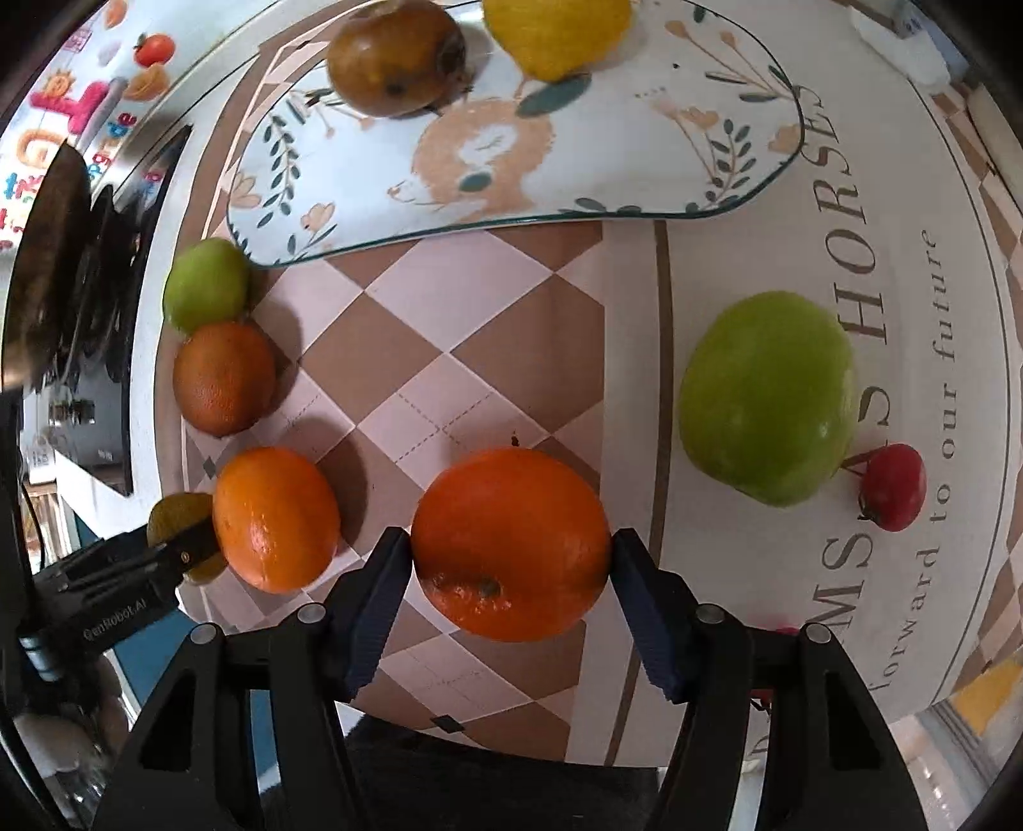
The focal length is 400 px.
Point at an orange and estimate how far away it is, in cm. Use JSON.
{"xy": [509, 529], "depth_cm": 9.3}
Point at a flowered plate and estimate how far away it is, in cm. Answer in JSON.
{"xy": [683, 125], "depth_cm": 11.0}
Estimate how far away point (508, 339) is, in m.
0.143
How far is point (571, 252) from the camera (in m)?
0.135
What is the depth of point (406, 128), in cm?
14.2
